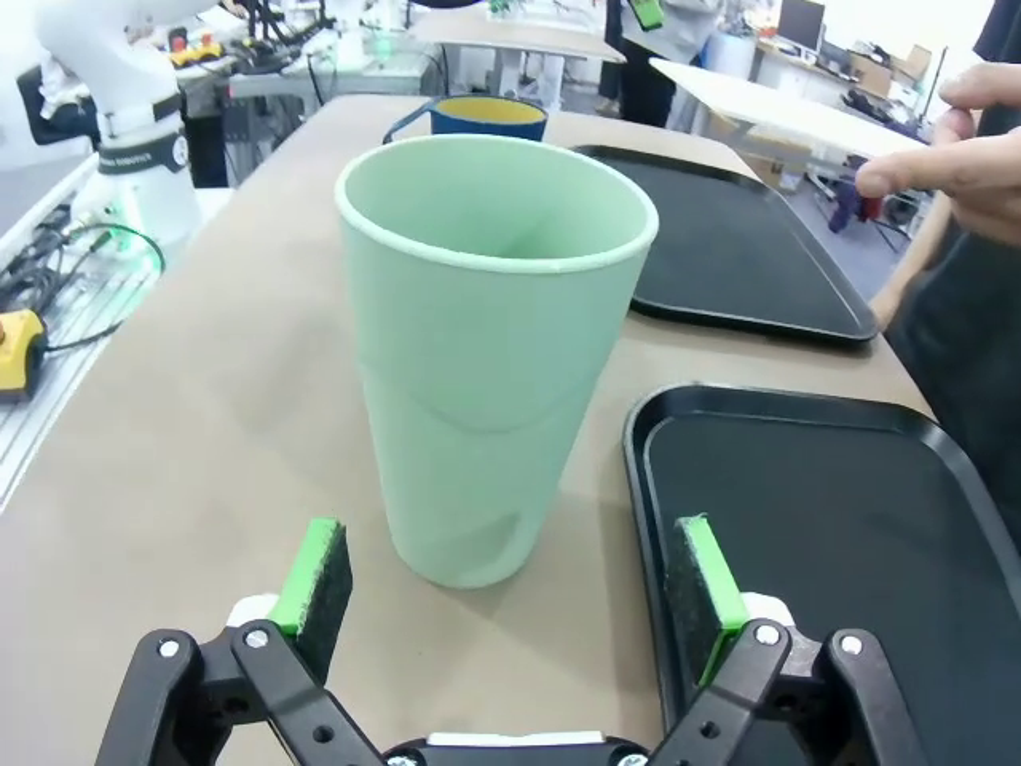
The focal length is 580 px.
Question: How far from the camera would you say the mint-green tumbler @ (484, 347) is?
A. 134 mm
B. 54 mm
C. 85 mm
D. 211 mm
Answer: A

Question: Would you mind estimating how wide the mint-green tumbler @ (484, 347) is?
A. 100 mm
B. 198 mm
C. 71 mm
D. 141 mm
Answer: C

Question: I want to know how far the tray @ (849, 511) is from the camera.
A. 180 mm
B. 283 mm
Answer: B

